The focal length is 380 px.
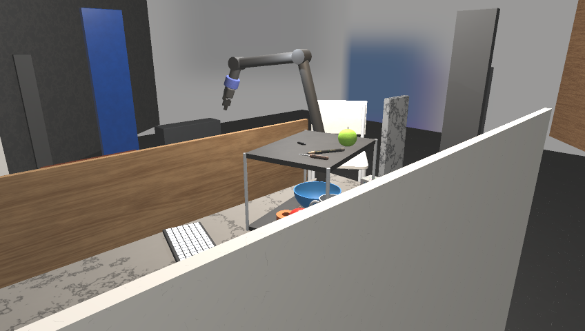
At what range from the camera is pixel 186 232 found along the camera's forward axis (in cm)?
125.2

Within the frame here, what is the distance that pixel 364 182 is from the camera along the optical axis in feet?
4.97

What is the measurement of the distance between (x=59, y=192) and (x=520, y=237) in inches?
59.63

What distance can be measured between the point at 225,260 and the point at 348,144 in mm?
970

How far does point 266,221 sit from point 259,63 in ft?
2.36

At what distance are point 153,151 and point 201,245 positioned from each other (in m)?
0.43

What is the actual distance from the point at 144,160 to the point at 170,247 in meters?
0.37

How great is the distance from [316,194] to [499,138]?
2.523ft

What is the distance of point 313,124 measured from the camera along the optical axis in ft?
5.18

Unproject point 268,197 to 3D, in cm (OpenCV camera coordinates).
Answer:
(-10.0, 13.5, 158.0)

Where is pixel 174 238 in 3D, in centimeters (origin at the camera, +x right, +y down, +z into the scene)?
(-38.2, 23.5, 121.2)

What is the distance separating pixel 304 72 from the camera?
5.039 feet

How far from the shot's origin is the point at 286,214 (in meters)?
1.36

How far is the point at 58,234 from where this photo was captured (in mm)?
1215

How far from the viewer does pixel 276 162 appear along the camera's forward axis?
1161 millimetres

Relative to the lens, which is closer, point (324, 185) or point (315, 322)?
point (315, 322)

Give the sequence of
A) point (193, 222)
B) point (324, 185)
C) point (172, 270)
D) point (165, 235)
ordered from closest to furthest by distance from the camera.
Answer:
1. point (172, 270)
2. point (165, 235)
3. point (193, 222)
4. point (324, 185)

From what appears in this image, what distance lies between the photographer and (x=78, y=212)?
1.24m

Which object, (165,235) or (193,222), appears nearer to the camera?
(165,235)

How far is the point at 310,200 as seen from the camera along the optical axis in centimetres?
135.0

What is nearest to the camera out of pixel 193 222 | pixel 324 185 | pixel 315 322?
pixel 315 322

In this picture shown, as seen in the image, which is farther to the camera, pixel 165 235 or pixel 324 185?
pixel 324 185

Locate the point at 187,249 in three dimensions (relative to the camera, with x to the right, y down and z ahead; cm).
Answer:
(-32.1, 25.7, 114.5)
